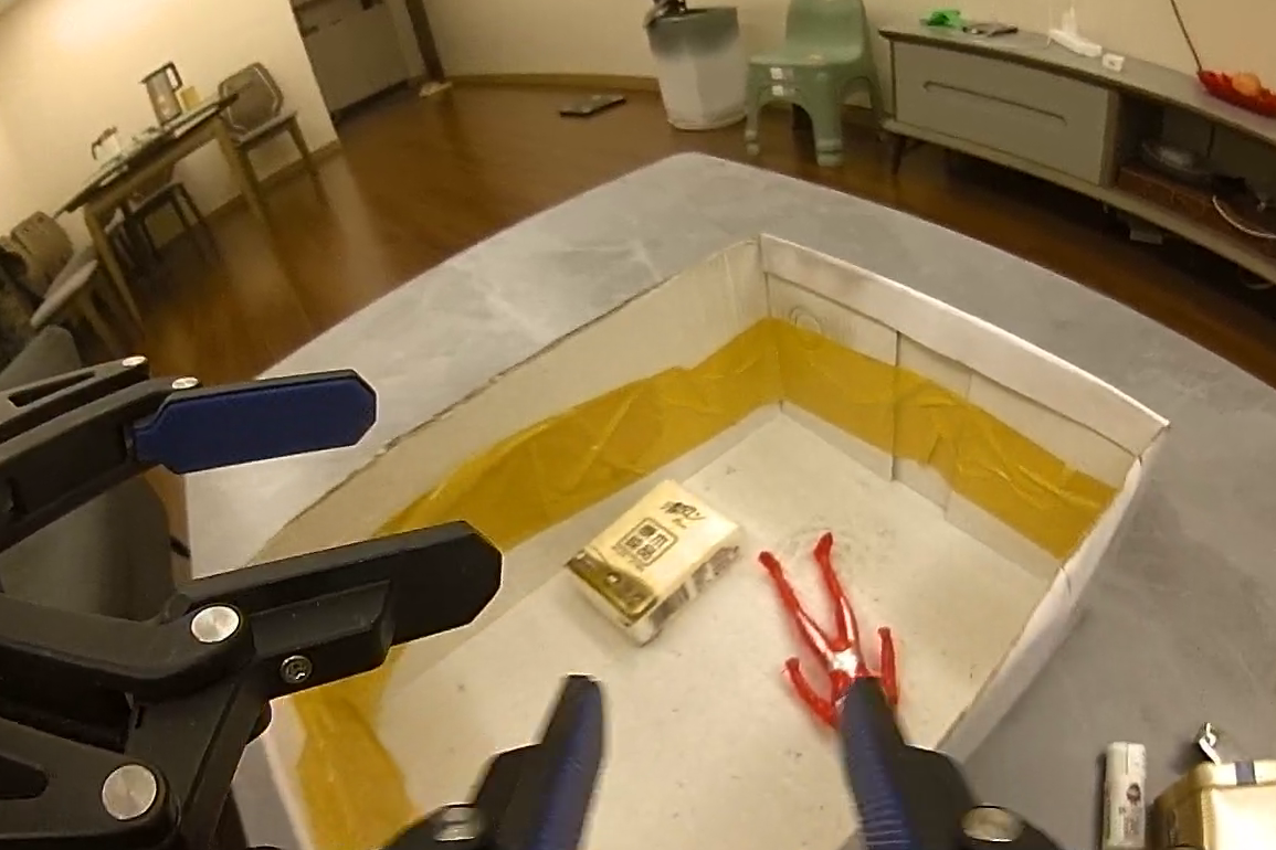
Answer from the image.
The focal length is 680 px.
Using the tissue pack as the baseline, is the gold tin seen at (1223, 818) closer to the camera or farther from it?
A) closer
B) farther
A)
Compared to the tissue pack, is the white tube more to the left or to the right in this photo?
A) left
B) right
B)
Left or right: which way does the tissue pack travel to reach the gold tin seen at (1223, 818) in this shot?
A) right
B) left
A)
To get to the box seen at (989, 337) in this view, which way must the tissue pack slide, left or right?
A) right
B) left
A)
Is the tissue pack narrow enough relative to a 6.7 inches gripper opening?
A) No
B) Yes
B)
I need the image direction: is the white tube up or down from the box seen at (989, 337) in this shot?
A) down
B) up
A)
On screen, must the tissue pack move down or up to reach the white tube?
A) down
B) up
A)
